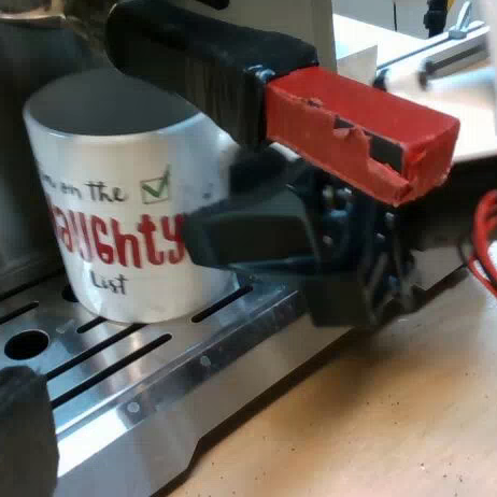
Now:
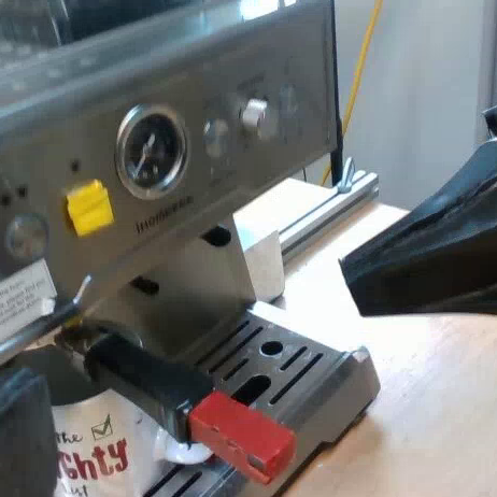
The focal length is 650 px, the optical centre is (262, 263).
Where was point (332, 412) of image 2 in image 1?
[432, 253]
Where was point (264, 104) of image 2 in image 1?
out of view
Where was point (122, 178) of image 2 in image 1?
out of view
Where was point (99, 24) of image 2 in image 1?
out of view
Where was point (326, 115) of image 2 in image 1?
out of view
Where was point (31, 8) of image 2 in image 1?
out of view
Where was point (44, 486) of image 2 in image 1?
on the gripper
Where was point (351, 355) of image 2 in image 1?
hidden
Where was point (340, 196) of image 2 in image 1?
[450, 41]
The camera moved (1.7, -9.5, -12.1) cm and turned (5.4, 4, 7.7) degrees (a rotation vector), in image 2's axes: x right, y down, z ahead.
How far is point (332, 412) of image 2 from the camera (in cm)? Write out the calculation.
Same point in image 1: (432, 253)
Lens distortion: small
Corrected for the turn = (432, 253) rotated by (-5.4, -4, -7.7) degrees = (386, 294)
Parallax in y = 294 - 412 = -118 px
Pixels from centre = 294 - 263 = 31 px
Depth = (focal length * move down - pixels from centre * move ahead) / parallax = (650 * (-9.5) - 31 * (-12.1)) / (-118) = (-6175 - (-375.1)) / (-118) = -5799.9 / (-118) = 49.2 cm
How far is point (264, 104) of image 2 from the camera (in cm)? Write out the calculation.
Same point in image 1: out of view, so can't triangulate
Depth: about 35.7 cm
